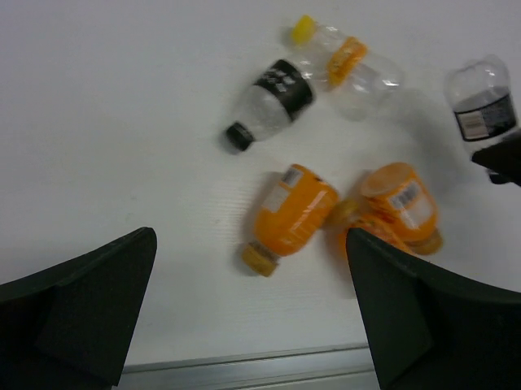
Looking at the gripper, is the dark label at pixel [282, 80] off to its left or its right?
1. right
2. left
1. right
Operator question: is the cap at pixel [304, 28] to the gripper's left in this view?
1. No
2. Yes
1. No
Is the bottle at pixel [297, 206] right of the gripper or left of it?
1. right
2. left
1. right
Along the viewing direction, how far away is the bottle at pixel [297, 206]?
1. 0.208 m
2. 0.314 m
2. 0.314 m
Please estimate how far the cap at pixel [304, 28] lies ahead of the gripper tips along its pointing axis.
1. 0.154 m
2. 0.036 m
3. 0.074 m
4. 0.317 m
4. 0.317 m
